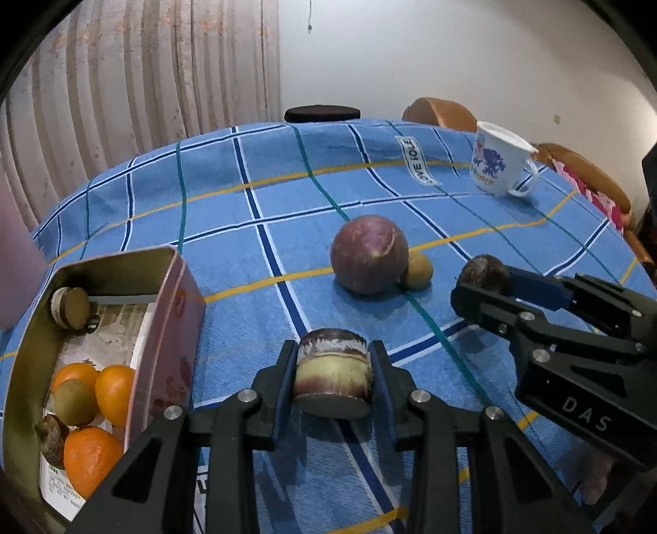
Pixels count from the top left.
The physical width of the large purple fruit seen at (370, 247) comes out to 4.9 cm.
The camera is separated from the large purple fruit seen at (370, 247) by 13.9 cm.
